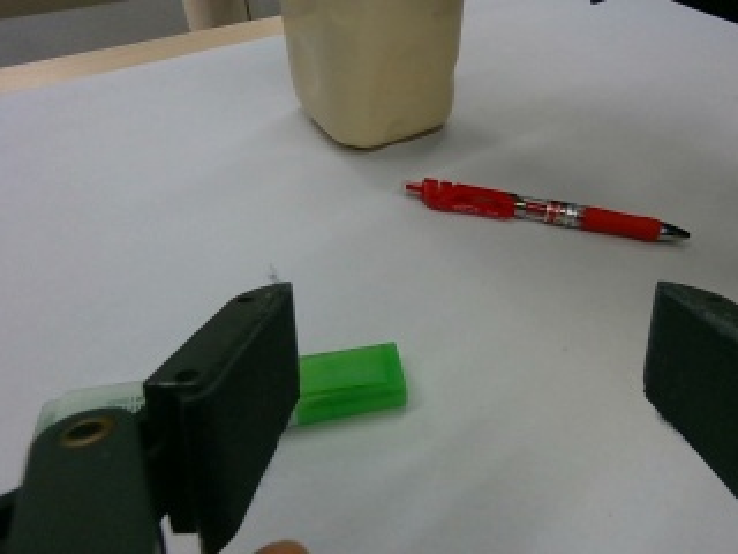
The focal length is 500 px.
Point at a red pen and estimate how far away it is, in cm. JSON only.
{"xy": [448, 197], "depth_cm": 26.2}
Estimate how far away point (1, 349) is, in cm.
19.1
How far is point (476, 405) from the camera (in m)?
0.188
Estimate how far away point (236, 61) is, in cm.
37.8
